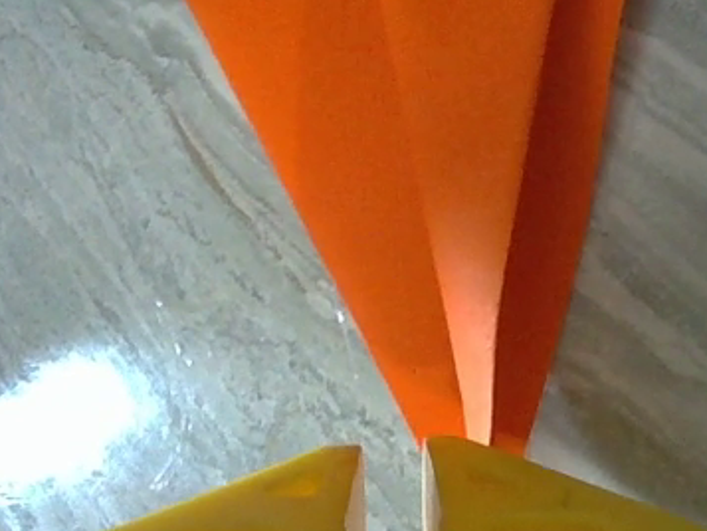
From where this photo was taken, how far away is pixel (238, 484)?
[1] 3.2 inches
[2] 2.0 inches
1
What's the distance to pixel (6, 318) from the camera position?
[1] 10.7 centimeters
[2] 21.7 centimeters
2
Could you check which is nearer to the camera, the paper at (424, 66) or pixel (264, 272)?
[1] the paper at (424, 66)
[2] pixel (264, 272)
1
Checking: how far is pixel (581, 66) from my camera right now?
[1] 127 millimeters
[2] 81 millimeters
2
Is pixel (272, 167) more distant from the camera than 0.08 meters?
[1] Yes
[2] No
1
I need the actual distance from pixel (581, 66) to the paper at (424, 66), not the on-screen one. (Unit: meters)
0.020 meters.
